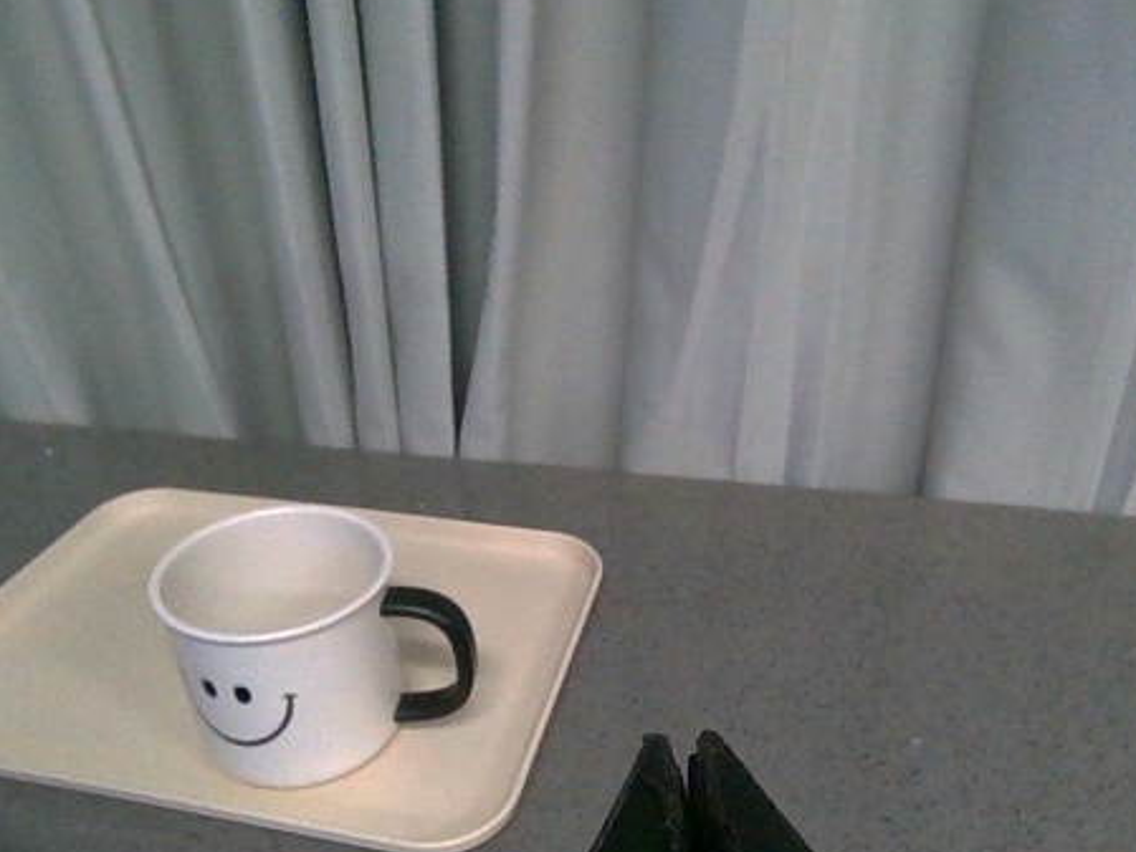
Estimate the distance between the camera and the mug. Use mm. -> 448
What does the mug measure across? Use mm. -> 100
